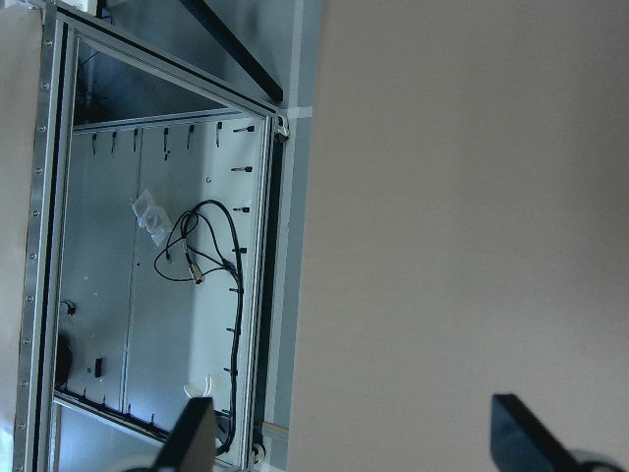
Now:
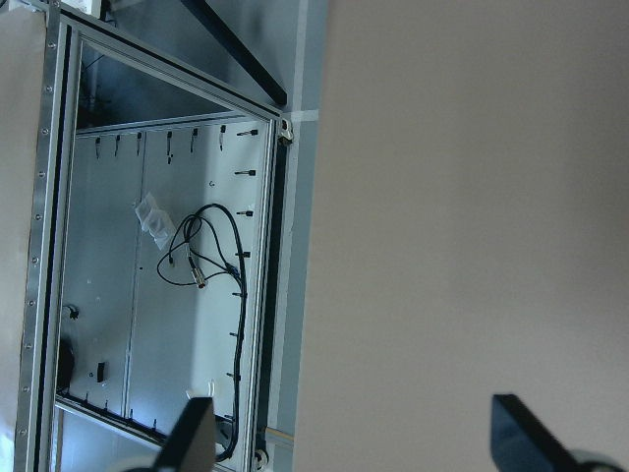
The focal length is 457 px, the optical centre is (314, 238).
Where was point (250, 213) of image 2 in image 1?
[246, 210]
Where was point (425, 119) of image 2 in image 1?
[416, 117]
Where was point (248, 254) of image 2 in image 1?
[244, 250]
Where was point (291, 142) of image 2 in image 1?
[287, 138]
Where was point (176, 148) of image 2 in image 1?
[172, 145]
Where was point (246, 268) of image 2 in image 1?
[242, 264]
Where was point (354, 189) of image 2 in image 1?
[347, 185]
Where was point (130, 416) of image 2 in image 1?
[128, 411]
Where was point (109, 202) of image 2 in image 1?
[106, 198]
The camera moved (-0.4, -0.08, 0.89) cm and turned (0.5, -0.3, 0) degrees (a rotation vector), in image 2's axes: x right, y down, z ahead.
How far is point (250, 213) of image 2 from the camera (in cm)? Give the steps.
Match in image 1: (246, 210)
Lens distortion: small
Without the rotation = (246, 210) rotated by (-0.5, 0.3, 0) degrees = (248, 214)
Shift in x = 248 - 250 = -2 px, too small to triangulate
Estimated depth: about 111.9 cm
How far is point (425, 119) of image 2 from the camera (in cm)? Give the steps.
Match in image 1: (416, 117)
Lens distortion: small
Without the rotation = (416, 117) rotated by (-0.5, 0.3, 0) degrees = (418, 121)
Shift in x = 418 - 425 = -7 px, too small to triangulate
Estimated depth: about 46.7 cm
